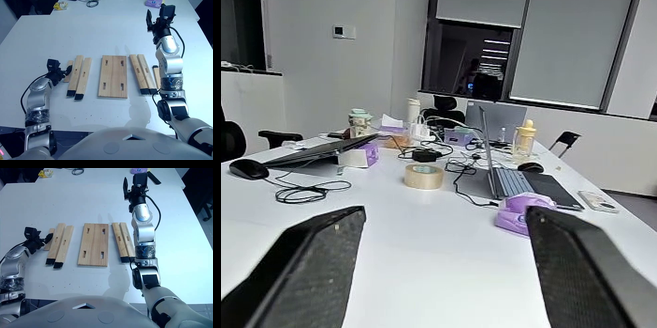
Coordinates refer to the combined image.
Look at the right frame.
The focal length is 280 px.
What distance is the tape roll at column 423, row 175 from the camera at? [cm]
77.0
Could you estimate how far the point at column 388, row 323 is from the camera? [cm]
31.2
Is the open laptop at column 512, row 176 more distant from the camera than 200cm? (Y/N)
N.
Let me check the distance from the point at column 396, row 312 to the open laptop at column 512, row 176. [cm]
69.3
If I'm looking through this camera, how far away is the point at column 266, row 202? [cm]
59.7
